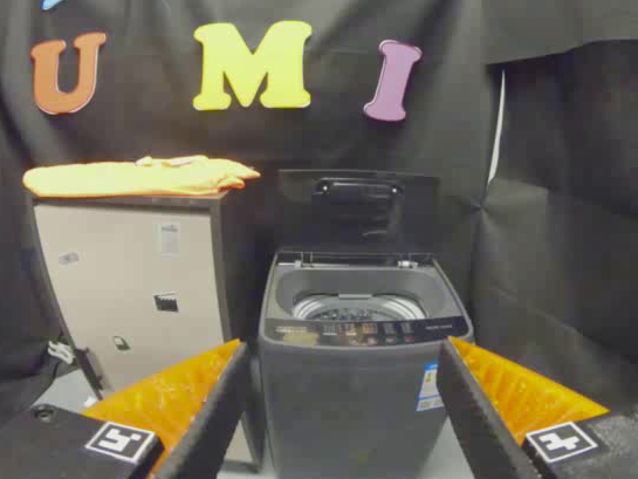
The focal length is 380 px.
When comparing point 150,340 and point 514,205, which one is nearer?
point 150,340

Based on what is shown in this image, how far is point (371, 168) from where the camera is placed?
3.825 ft

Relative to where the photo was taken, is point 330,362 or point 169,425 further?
point 330,362

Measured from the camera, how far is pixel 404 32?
97.4 centimetres

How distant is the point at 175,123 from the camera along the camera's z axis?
1055mm

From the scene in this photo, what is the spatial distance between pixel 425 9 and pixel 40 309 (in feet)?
6.432

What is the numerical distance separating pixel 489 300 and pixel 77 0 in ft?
6.128

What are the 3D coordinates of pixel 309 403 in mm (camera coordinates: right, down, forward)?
(-22, 334, 609)

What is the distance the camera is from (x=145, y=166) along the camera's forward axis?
716 mm

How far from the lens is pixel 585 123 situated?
718mm

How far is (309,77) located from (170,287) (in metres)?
0.798

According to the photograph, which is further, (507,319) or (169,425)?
(507,319)

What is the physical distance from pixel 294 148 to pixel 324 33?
0.418 m

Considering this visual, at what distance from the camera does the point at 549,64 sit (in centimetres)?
78.6

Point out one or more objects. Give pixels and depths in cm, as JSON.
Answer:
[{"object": "beige cabinet", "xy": [141, 289], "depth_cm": 60.6}, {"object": "top-loading washing machine", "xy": [357, 395], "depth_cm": 59.7}, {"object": "folded yellow cloth", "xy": [135, 176], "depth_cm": 61.6}, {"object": "drum", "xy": [357, 307], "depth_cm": 82.1}]

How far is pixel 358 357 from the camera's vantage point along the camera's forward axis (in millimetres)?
561

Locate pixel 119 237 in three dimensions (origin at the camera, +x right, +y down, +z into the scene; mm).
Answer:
(-330, 4, 563)

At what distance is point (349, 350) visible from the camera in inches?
21.97
